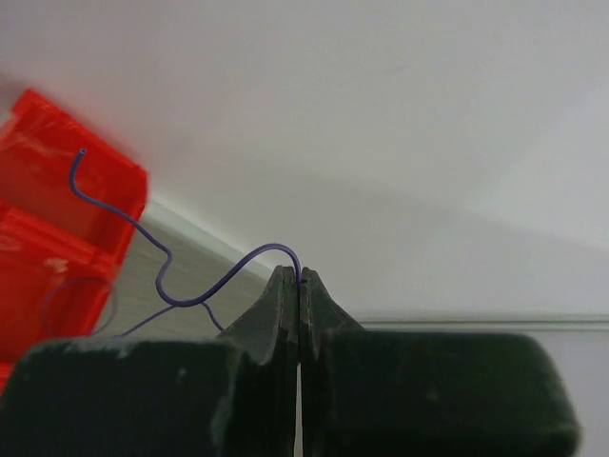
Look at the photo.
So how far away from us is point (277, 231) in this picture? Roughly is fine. Roughly 0.60m from the viewpoint.
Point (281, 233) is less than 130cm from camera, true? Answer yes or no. yes
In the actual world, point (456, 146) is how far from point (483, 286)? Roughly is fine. About 0.44m apart.
